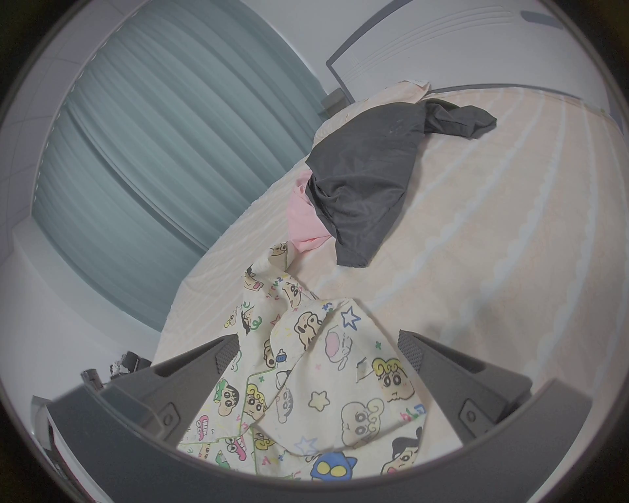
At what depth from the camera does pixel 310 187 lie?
1.052 feet

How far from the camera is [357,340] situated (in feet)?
0.527

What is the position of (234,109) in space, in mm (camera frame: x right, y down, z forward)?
(-608, -1082, 983)

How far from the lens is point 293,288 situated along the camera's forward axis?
261 millimetres

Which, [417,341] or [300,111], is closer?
[417,341]

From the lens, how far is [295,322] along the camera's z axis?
0.203 metres

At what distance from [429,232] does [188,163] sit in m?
1.585

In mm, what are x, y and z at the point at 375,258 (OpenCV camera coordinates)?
(82, 10, 220)

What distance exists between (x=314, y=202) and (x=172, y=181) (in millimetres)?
1474

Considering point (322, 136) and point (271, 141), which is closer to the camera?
point (322, 136)

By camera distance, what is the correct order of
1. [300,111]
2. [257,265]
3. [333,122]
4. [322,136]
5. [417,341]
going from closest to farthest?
[417,341] → [257,265] → [333,122] → [322,136] → [300,111]

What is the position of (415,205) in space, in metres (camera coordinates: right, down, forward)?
(0.153, -0.070, 0.230)

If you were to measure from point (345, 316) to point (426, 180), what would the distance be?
25.5 cm

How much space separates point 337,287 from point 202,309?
52.8 cm

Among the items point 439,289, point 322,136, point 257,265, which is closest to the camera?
point 439,289

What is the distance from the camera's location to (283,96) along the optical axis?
3.522 feet

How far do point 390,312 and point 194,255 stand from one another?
5.778ft

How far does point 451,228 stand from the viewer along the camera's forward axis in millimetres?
171

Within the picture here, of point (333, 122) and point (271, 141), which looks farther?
point (271, 141)

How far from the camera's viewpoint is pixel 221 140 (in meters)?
1.069

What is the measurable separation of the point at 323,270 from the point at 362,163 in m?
0.185

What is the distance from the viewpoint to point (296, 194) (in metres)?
0.337

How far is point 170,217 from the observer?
1.193m
